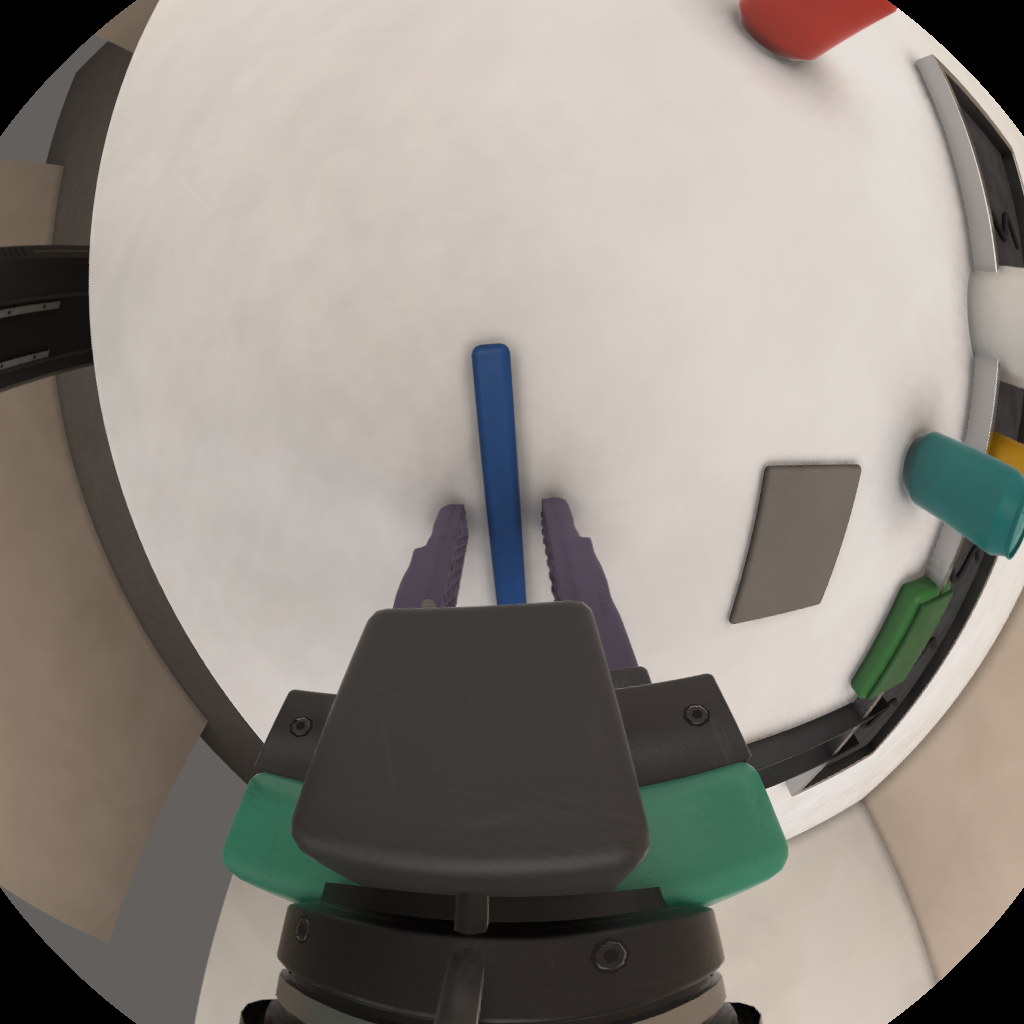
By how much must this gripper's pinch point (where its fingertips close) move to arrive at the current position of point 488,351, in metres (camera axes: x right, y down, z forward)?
(-0.005, -0.063, -0.034)

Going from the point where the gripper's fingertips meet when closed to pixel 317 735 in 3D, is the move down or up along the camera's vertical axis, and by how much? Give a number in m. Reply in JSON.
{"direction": "down", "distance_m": 0.035}

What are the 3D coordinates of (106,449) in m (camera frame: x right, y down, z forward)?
(-1.544, -0.238, 0.852)

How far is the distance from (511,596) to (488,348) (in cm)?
11.2

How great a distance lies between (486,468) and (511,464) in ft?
0.034

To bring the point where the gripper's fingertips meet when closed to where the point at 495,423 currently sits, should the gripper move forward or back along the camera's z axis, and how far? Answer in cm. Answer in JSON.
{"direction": "back", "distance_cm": 2.3}

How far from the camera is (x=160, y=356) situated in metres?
0.130

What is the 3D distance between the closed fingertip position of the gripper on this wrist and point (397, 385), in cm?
7.3

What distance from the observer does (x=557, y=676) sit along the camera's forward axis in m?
0.038

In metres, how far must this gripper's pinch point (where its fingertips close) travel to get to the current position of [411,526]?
0.043

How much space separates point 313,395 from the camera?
0.479 ft

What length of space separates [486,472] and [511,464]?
1.1cm

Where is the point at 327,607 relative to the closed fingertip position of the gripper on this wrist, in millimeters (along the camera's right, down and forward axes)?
(-100, 51, 25)

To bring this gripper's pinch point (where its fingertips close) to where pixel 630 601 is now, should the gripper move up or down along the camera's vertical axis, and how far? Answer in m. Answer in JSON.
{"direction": "down", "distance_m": 0.045}

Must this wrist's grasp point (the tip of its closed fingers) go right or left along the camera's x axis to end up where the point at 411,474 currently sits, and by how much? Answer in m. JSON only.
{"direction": "left", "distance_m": 0.040}

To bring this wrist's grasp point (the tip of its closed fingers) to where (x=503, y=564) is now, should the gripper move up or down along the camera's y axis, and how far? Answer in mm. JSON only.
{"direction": "down", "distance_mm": 21}

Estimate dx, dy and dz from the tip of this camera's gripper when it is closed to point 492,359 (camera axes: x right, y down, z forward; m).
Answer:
(-0.004, -0.060, -0.033)

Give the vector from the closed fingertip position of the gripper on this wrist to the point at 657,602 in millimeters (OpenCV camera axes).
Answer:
(83, 47, 26)

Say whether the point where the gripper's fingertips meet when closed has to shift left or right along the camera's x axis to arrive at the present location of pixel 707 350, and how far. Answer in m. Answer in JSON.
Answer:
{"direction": "right", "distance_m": 0.088}

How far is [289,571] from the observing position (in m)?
0.184
